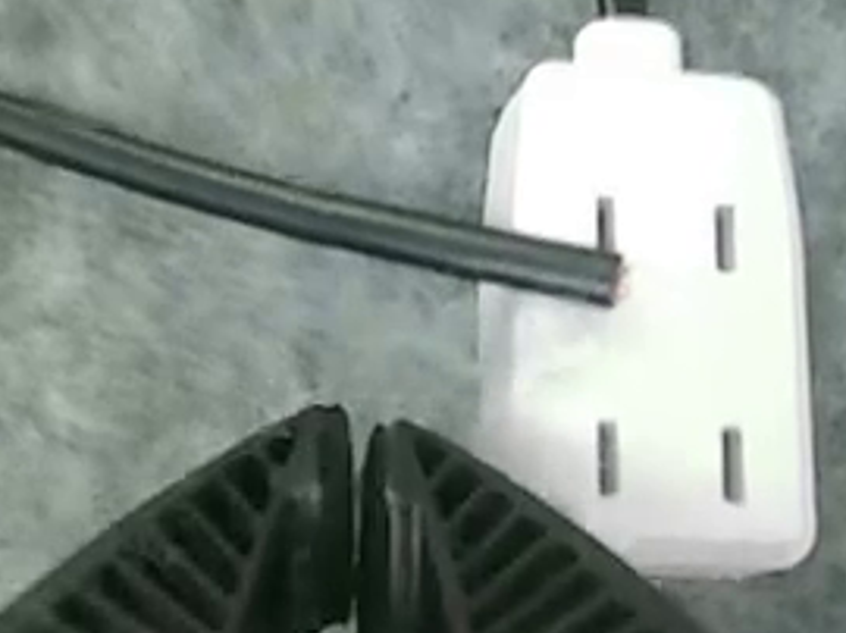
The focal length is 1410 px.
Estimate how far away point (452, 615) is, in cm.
10.3
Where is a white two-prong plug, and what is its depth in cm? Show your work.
Position in the image: (656, 415)
Endpoints: (480, 307), (802, 291)
Apparent size = √((802 - 480)² + (307 - 291)²) = 322 px
Real size ≈ 3.1 cm
Depth = focal length · real size / apparent size = 1410 · 3.1 / 322 = 13.6 cm
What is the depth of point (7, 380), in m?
0.141
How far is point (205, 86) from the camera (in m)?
0.150
